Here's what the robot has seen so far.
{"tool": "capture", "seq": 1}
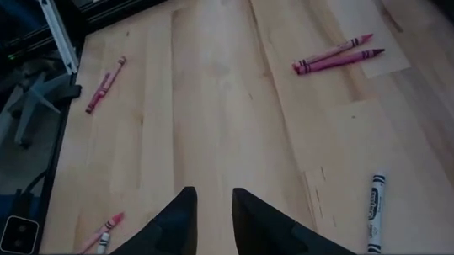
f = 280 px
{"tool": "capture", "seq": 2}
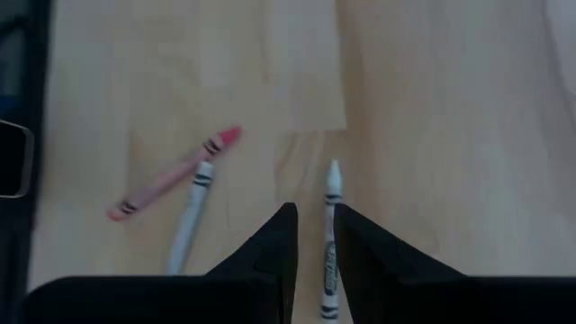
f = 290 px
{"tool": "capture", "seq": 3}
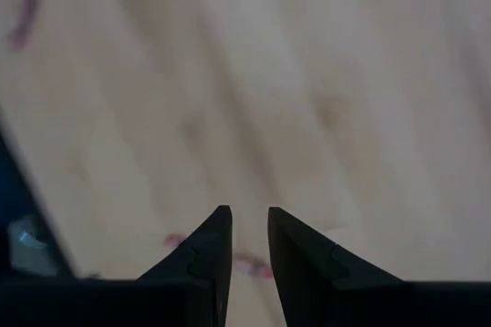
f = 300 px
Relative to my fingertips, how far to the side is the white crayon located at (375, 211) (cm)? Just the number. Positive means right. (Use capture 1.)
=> 14.6
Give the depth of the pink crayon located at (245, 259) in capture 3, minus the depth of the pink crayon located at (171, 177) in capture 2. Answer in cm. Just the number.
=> 4.6
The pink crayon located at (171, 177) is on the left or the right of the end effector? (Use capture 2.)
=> left
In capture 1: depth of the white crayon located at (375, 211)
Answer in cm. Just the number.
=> 23.1
